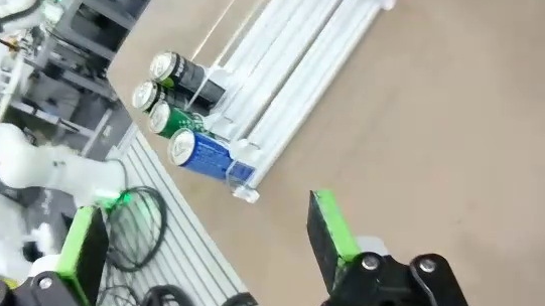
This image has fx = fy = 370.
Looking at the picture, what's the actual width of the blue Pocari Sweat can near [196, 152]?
5.0 cm.
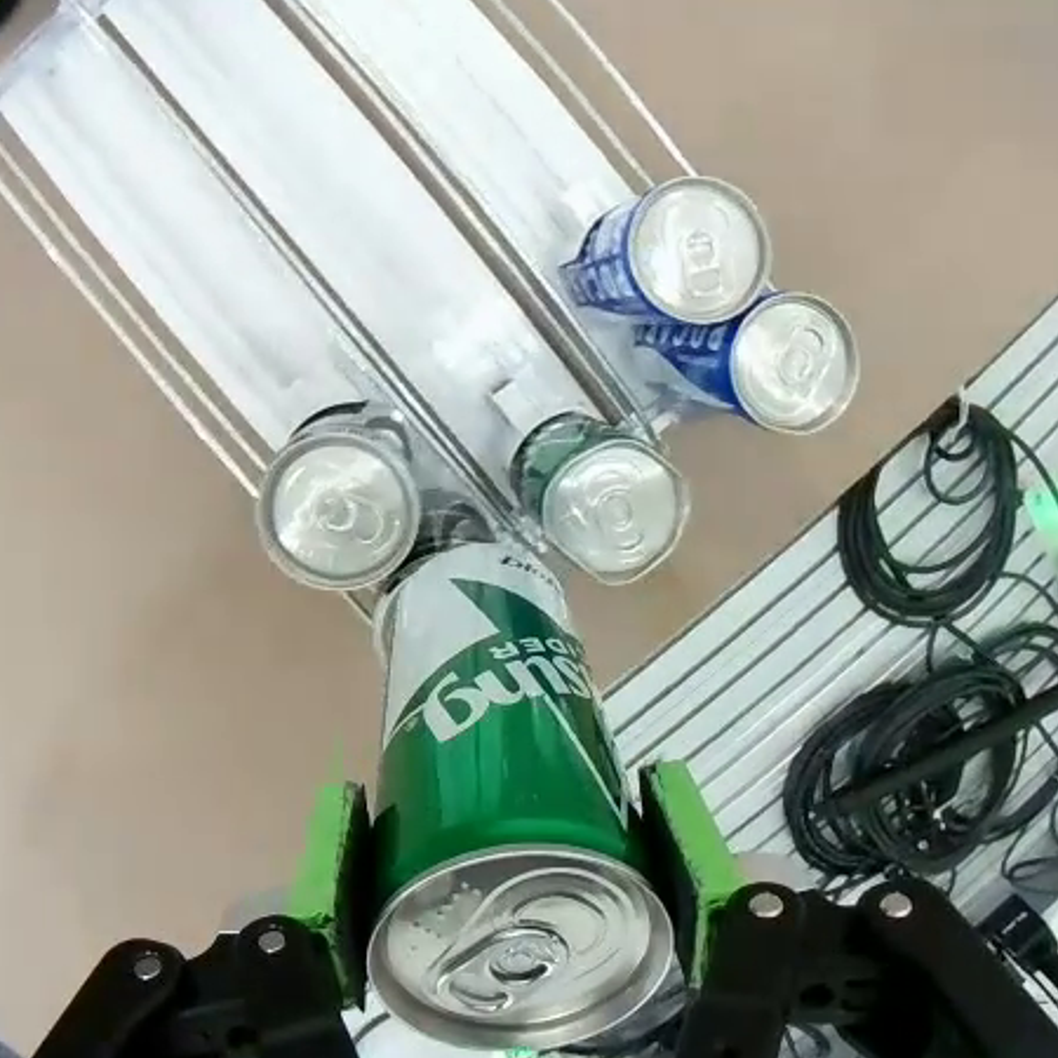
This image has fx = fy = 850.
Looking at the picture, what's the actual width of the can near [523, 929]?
4.3 cm.
